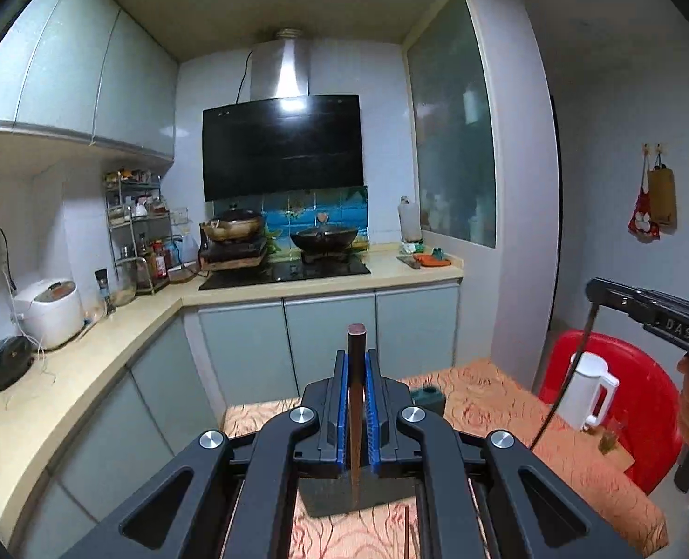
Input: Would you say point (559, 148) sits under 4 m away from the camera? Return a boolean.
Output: True
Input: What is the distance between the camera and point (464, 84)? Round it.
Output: It's about 0.9 m away.
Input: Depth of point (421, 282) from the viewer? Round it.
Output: I'd estimate 1.2 m.
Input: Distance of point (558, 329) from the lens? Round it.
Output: It's roughly 2.0 m from the lens.
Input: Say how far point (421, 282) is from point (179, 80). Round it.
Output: The distance is about 1.8 m.
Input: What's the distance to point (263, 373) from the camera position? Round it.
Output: Approximately 1.2 m.
